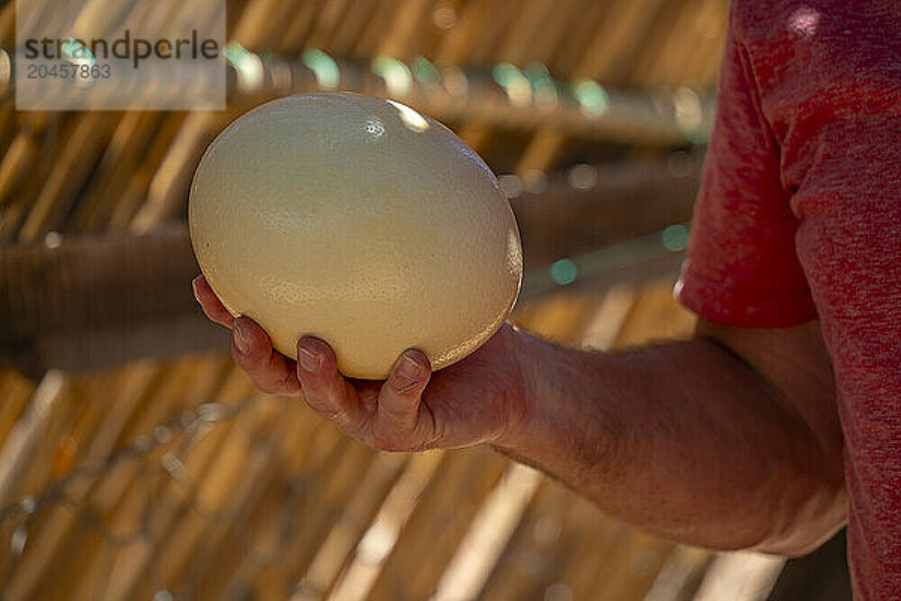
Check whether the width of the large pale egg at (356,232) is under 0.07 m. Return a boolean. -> False
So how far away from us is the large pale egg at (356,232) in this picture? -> 0.823 m.
